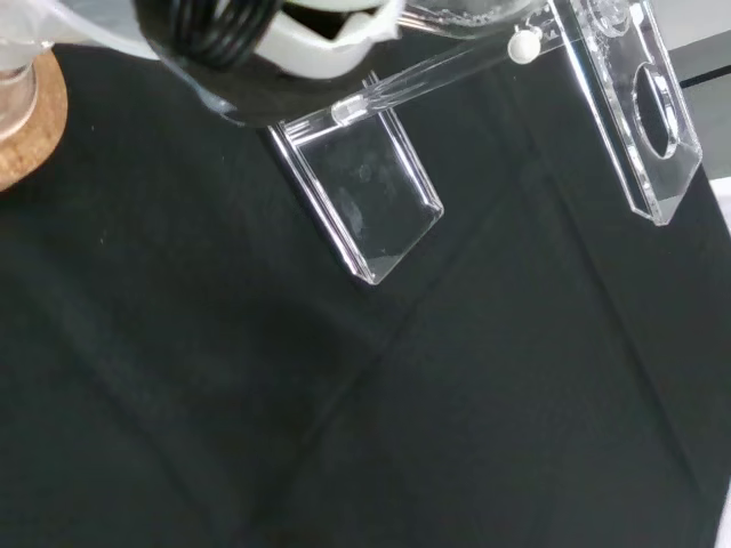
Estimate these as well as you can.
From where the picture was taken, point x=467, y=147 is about 528 mm away.
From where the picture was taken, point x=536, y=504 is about 531 mm away.
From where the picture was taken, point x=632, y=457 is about 646 mm away.
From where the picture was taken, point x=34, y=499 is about 288 mm away.
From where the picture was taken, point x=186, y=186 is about 355 mm away.
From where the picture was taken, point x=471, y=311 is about 507 mm away.
